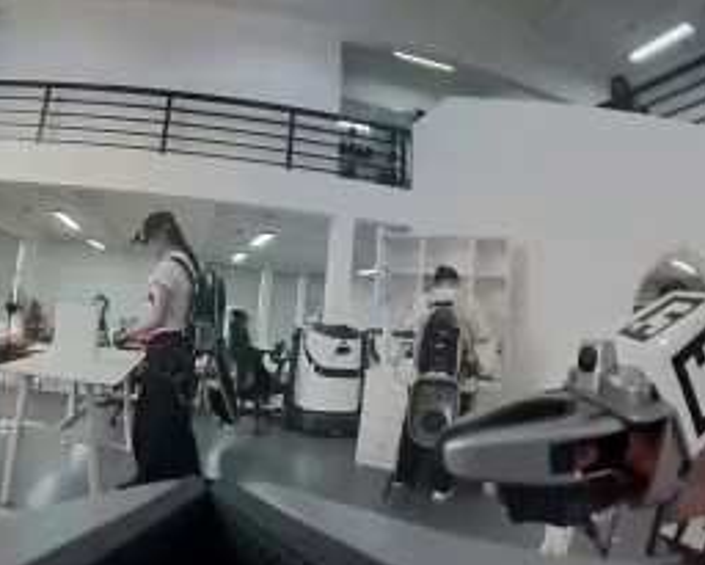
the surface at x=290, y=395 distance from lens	424.0 cm
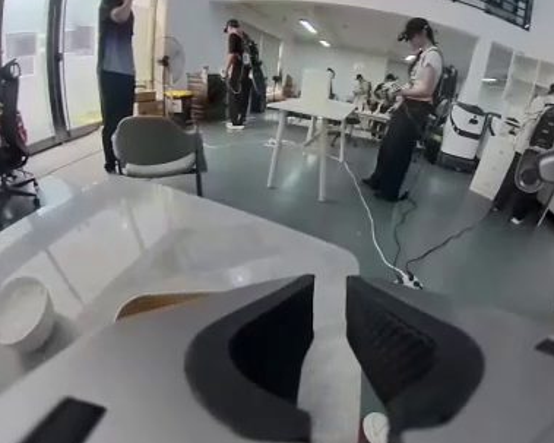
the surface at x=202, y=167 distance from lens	132.6 cm
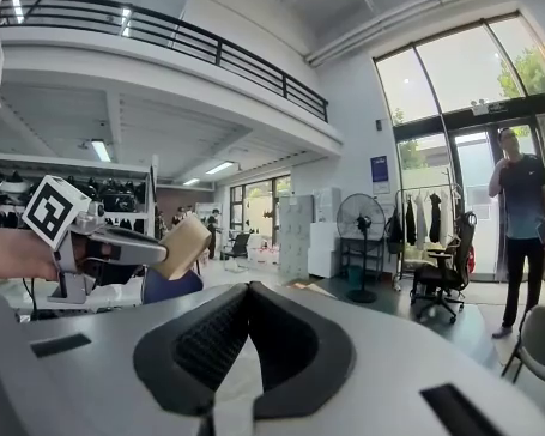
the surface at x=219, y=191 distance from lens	490.2 cm
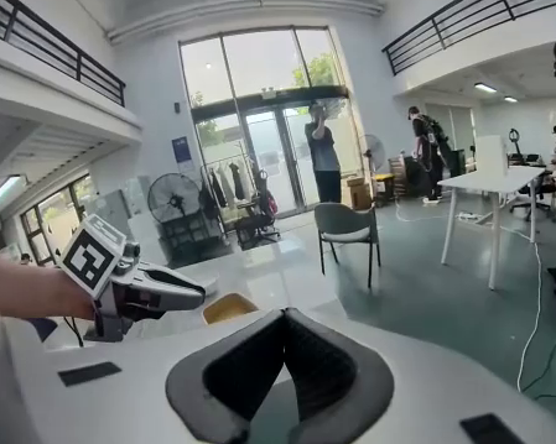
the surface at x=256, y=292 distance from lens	56.0 cm
